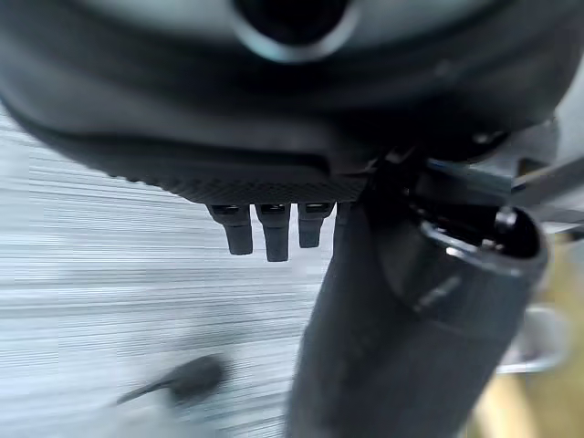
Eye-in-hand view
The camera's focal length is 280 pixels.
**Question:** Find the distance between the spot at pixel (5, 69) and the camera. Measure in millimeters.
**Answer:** approximately 42 mm

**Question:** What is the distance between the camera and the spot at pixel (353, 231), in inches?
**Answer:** approximately 2.8 in

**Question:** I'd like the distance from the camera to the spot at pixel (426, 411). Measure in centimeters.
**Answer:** approximately 7.0 cm

